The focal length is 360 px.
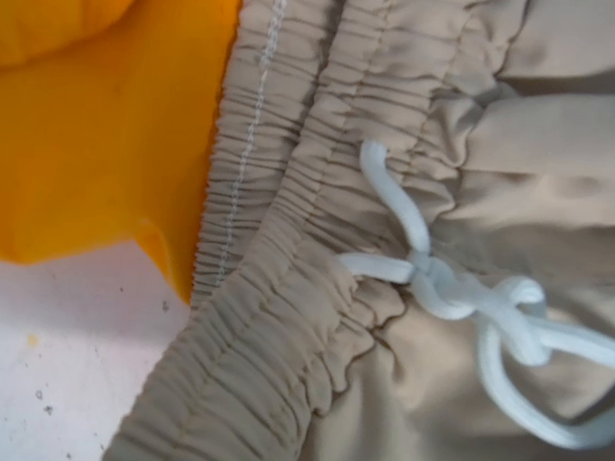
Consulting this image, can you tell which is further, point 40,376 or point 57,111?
point 40,376

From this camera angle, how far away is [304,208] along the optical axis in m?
0.096

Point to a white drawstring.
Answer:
(478, 312)

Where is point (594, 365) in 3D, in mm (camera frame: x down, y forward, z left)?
(36, 107, -79)

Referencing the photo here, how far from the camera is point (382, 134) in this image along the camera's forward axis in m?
0.099

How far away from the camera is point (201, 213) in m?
0.095

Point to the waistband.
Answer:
[286,323]

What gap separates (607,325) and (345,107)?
91 millimetres

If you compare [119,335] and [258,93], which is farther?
[119,335]

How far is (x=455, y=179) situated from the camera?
0.106 metres

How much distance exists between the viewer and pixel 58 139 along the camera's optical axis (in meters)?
0.088

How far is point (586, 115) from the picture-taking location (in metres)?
0.107

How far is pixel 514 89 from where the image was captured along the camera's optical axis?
4.42 inches

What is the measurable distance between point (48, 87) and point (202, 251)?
5.5cm

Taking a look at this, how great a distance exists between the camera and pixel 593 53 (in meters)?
0.111

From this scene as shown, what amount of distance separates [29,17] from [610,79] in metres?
0.146

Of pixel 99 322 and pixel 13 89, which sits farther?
pixel 99 322

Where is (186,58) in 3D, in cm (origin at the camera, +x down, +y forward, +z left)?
(-3.9, 9.0, 3.0)

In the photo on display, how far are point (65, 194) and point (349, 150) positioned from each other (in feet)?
0.245
